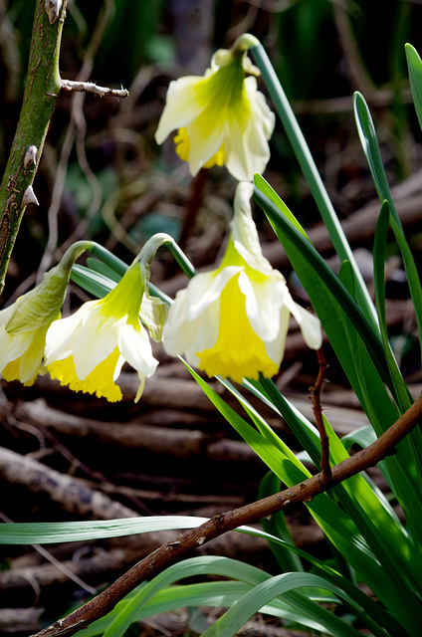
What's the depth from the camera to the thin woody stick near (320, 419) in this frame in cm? 32 centimetres
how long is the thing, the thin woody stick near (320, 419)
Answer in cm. 5 centimetres
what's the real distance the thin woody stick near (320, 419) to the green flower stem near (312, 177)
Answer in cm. 16 centimetres
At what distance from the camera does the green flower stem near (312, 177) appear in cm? 44 centimetres
